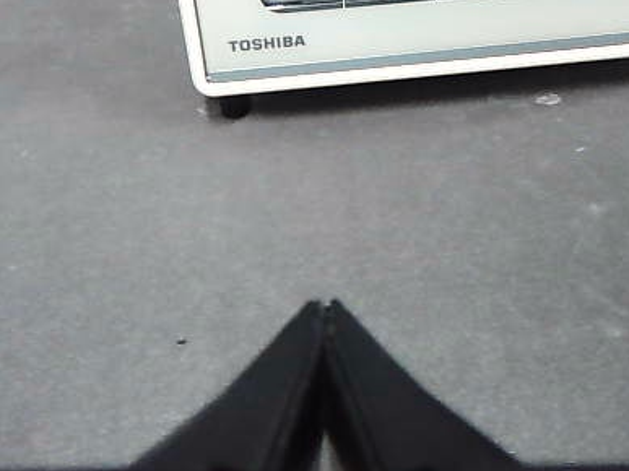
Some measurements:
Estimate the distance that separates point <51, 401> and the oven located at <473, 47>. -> approx 28.2 centimeters
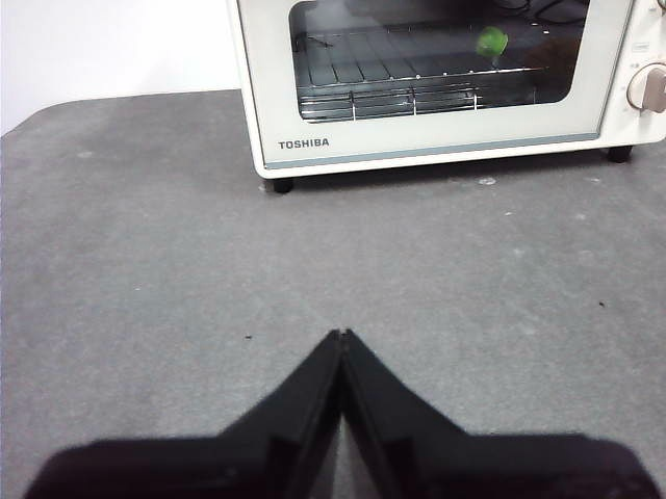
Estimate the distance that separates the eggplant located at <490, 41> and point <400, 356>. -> approx 25.5 centimeters
